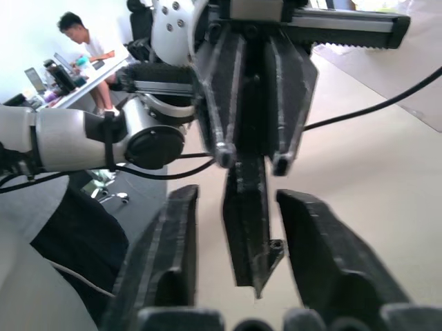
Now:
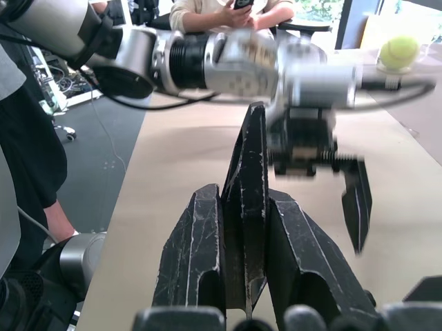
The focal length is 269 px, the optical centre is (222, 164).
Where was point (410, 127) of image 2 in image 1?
[413, 109]
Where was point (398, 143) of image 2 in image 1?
[405, 131]
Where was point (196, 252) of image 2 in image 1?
on the gripper
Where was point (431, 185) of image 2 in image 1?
out of view
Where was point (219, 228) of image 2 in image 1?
on the gripper
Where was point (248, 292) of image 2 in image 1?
on the gripper
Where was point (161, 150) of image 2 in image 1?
hidden
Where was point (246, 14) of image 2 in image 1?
hidden
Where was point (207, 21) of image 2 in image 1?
hidden
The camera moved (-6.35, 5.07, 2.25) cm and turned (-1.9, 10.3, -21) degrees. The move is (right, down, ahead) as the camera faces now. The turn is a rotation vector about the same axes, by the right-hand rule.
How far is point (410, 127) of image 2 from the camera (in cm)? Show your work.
Same point in image 1: (413, 109)
Lens distortion: small
Corrected for the turn = (413, 109) rotated by (1.9, -10.3, 21) degrees = (357, 163)
Parallax in x = 357 − 410 = -53 px
Pixels from centre = 357 − 222 = 135 px
Depth = (focal length × move right − pixels from centre × move ahead) ÷ parallax = (269 × (-6.35) − 135 × 2.25) ÷ (-53) = (-1708.15 − 303.75) ÷ (-53) = -2011.9 ÷ (-53) = 38.0 cm
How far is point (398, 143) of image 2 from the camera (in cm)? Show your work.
Same point in image 1: (405, 131)
Lens distortion: small
Corrected for the turn = (405, 131) rotated by (1.9, -10.3, 21) degrees = (343, 179)
Parallax in x = 343 − 398 = -55 px
Pixels from centre = 343 − 222 = 121 px
Depth = (focal length × move right − pixels from centre × move ahead) ÷ parallax = (269 × (-6.35) − 121 × 2.25) ÷ (-55) = (-1708.15 − 272.25) ÷ (-55) = -1980.4 ÷ (-55) = 36.0 cm
